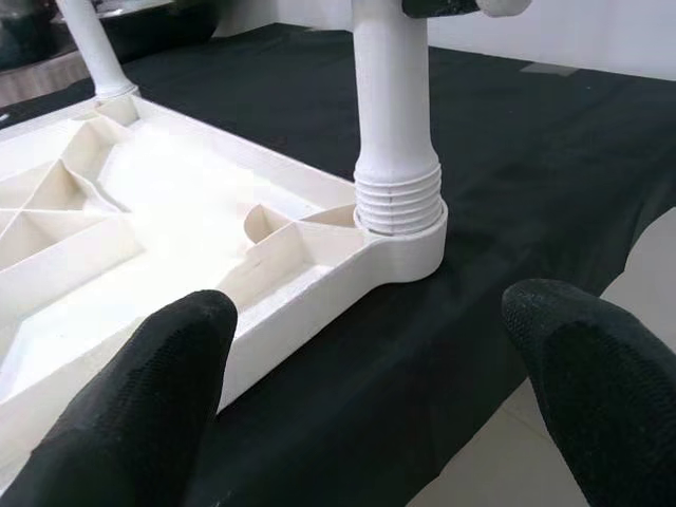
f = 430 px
1. How far is the leg @ [392, 128] from where the picture was taken? Don't use digits.
two hundred seventeen millimetres
2. What is the distance between the camera and the spot at [619, 473]? Don't use digits.
sixty-five millimetres
3. how much deeper in the frame is the spot at [37, 258] than the spot at [618, 334]
Don't use digits.
one hundred ninety-three millimetres
4. Which of the spot at [78, 402] or the spot at [228, 282] is the shorter distance from the camera?
the spot at [78, 402]
5. Compute the depth of the spot at [435, 251] in camera coordinates. Don't use digits.
two hundred fifty-nine millimetres
